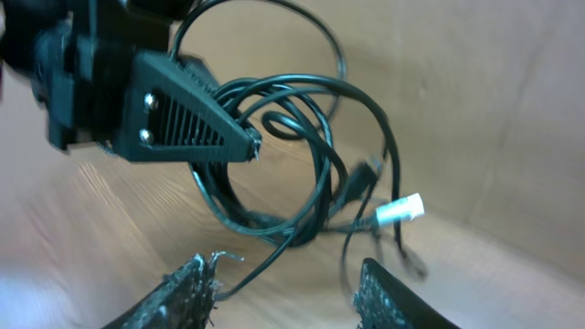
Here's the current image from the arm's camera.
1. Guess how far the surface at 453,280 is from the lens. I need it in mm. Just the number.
423
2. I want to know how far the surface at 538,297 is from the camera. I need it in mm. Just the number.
386
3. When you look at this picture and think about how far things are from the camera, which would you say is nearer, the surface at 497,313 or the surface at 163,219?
surface at 497,313
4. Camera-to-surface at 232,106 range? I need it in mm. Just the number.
169
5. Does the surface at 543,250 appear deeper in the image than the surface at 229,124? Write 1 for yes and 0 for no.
1
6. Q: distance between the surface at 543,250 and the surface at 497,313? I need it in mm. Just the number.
102
